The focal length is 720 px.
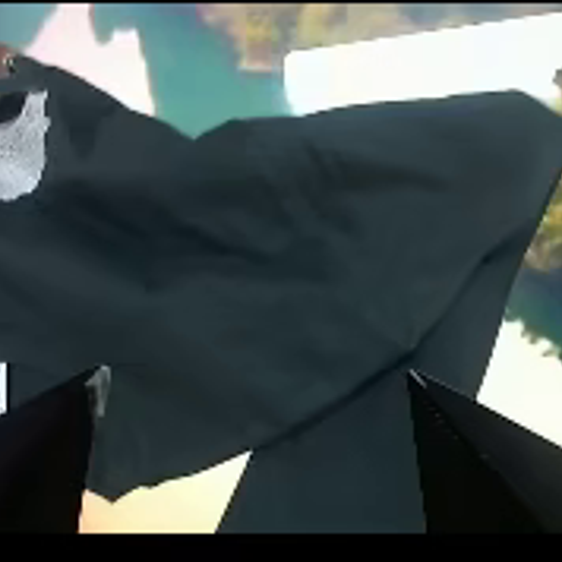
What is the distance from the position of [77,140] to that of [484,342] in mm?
255

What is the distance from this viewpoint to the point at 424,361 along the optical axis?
0.374m

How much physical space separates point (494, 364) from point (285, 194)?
14.0 cm

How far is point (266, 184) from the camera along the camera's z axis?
1.302 ft

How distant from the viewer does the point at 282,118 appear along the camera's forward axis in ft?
1.319

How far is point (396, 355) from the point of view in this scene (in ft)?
1.228

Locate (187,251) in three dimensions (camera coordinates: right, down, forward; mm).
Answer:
(-52, -17, 401)

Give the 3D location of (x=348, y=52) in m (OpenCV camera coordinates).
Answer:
(0.037, -0.126, 0.405)

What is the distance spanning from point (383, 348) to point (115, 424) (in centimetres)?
15.3

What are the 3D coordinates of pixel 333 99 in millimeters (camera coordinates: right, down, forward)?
(28, -99, 402)

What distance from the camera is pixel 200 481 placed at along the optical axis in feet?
1.265

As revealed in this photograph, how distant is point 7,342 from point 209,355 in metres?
0.121

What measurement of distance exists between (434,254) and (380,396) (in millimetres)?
79

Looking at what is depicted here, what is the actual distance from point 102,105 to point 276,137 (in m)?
0.108

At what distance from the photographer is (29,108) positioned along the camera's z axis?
432 millimetres

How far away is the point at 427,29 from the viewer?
1.310 feet

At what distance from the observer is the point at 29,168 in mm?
425

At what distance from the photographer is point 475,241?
0.377 m
